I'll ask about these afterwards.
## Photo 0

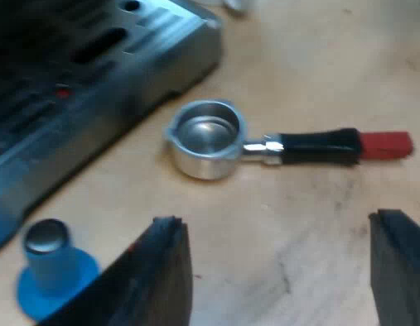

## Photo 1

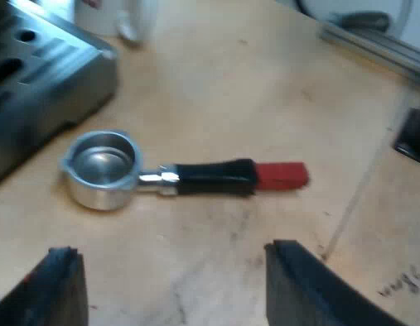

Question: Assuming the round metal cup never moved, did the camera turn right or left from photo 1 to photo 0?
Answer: Left.

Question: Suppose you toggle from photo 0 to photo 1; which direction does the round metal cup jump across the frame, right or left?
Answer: Left.

